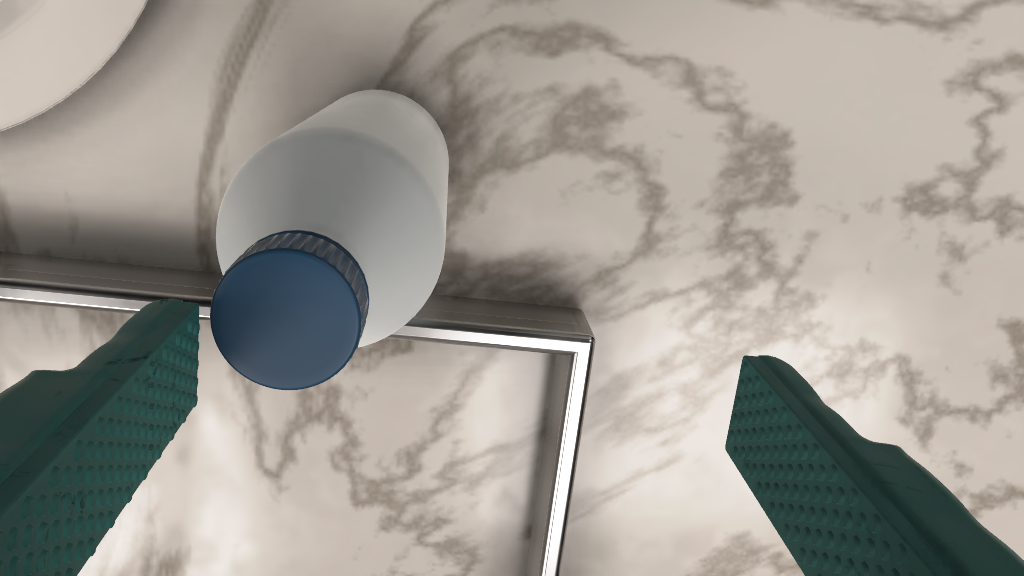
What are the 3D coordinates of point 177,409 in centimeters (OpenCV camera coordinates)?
(-6.9, 2.5, 18.8)

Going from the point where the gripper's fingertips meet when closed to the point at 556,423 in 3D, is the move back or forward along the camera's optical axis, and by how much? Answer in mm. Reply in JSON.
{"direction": "forward", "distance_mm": 256}

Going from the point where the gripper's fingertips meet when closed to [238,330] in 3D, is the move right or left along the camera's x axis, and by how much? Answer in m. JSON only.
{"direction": "left", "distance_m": 0.052}

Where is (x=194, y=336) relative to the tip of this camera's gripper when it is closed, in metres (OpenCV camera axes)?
(-0.059, -0.010, -0.010)

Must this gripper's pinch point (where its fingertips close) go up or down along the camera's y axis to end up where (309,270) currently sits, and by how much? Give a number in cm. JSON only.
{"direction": "up", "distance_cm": 2.4}

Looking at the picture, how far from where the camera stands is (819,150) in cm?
46.7

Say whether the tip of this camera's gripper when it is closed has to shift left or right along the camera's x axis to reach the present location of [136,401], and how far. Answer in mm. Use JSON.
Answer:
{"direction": "left", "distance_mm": 57}

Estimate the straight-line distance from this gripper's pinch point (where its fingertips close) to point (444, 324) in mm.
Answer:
229

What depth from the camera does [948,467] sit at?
52.2 centimetres

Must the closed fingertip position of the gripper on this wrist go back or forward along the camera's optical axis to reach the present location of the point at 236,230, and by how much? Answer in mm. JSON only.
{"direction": "forward", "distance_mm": 46}

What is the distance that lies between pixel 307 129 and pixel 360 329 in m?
0.091

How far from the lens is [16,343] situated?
1.541 ft

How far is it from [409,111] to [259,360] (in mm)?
205

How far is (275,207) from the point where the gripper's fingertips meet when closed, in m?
0.077

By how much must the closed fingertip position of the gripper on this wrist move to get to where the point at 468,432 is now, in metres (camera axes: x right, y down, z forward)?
(-0.015, 0.058, 0.291)

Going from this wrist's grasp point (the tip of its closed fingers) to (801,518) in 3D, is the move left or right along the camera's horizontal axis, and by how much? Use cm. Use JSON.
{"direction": "right", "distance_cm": 6.2}

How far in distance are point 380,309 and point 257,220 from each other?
4.1 cm

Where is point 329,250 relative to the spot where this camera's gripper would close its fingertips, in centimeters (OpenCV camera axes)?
(-3.3, -2.9, 0.3)

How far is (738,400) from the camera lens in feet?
0.681

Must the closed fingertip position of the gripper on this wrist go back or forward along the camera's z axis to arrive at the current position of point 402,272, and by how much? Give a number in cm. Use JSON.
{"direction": "forward", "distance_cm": 5.1}
